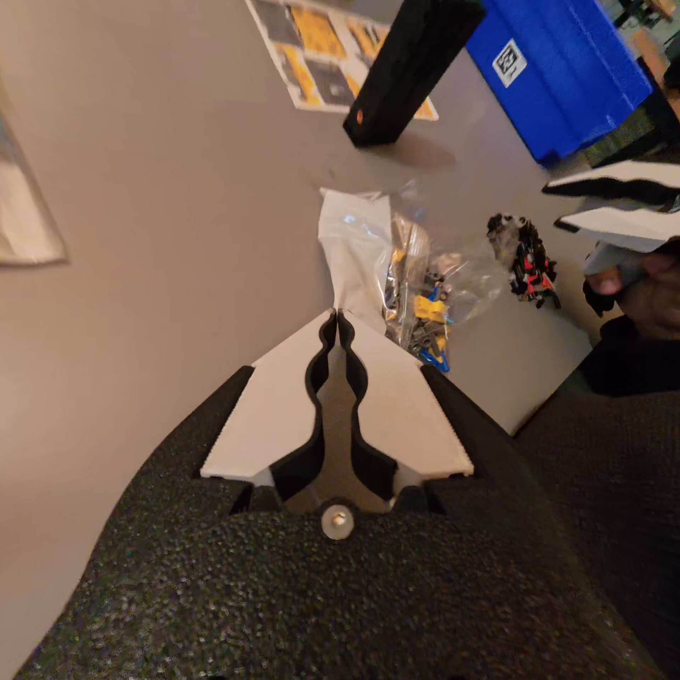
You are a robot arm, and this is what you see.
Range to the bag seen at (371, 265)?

Approximately 18.6 centimeters

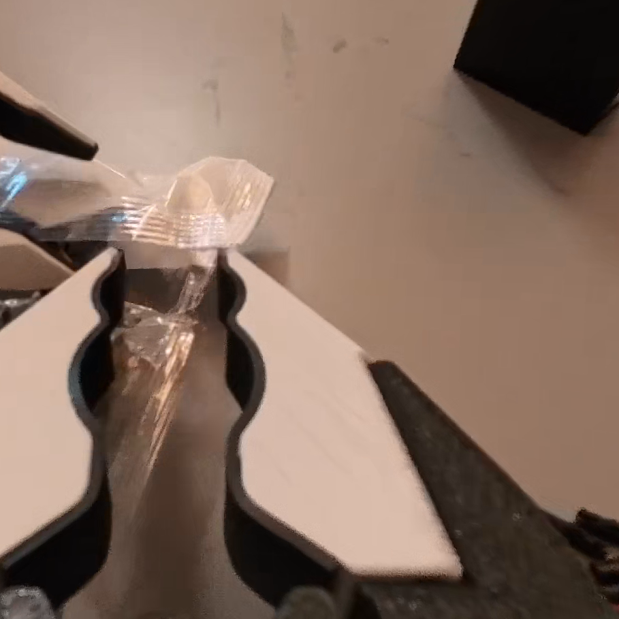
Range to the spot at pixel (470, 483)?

Approximately 8.1 centimeters

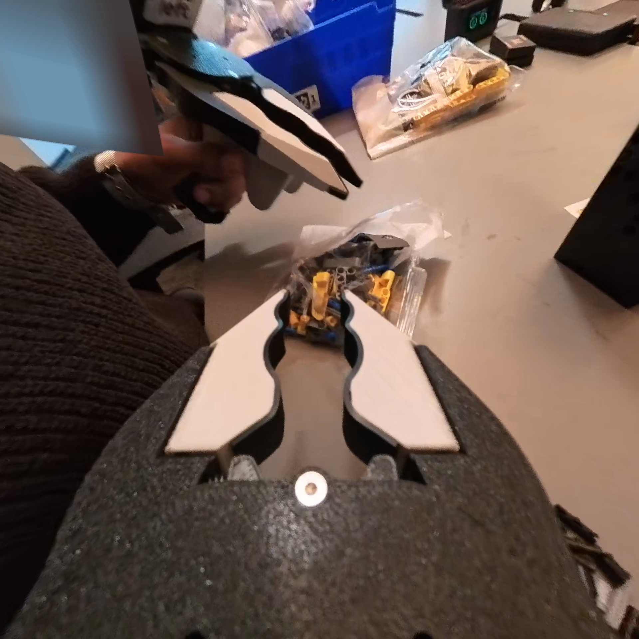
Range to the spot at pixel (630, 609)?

Approximately 10.8 centimeters

